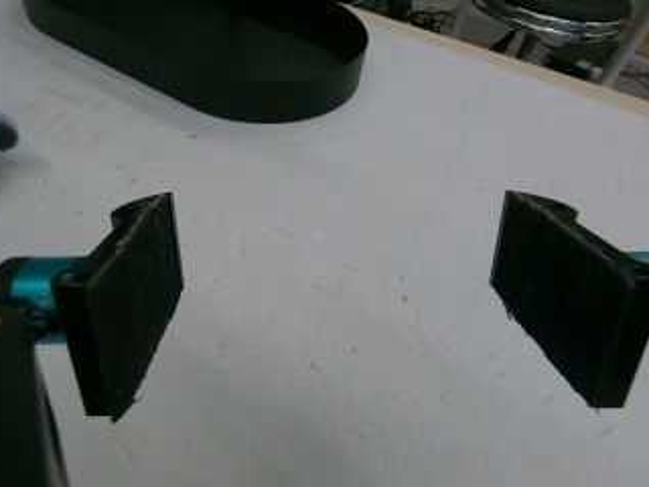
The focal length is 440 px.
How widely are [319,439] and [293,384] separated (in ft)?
0.074

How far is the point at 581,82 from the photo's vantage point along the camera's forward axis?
1.320 feet

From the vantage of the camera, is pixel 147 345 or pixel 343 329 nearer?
pixel 147 345

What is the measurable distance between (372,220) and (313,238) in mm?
35

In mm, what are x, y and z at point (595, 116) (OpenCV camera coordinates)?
(205, -96, 343)

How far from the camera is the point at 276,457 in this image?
15.3cm

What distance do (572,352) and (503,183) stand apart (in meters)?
0.205

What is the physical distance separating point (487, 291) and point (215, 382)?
133 millimetres

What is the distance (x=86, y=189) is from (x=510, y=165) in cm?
25.2

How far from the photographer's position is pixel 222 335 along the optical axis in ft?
0.593

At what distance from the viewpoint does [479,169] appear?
279mm

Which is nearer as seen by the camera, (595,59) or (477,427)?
(477,427)

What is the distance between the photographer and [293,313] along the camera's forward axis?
19.3 cm

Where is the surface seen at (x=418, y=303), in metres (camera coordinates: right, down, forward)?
(0.043, 0.028, 0.205)

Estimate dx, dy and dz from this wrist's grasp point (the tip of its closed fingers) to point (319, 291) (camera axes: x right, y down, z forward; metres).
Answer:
(-0.005, 0.015, 0.089)

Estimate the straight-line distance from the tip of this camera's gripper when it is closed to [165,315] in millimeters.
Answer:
43

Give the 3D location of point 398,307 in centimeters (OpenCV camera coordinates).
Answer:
(3.3, 2.9, 20.3)

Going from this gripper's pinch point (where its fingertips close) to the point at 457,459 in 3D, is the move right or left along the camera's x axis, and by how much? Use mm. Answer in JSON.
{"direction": "right", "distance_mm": 45}

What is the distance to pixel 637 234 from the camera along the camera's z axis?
0.258 meters

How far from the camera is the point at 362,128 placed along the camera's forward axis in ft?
0.958

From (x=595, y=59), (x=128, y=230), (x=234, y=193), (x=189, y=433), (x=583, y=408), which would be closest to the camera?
(x=128, y=230)

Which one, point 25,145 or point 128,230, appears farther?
point 25,145

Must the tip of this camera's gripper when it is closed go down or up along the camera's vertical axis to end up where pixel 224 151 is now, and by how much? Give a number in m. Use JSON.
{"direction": "up", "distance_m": 0.061}

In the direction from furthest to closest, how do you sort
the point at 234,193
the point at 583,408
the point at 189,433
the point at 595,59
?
the point at 595,59, the point at 234,193, the point at 583,408, the point at 189,433

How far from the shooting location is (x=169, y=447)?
15.0 centimetres

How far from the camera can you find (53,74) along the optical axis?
29.0 cm

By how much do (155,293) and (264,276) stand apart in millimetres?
109
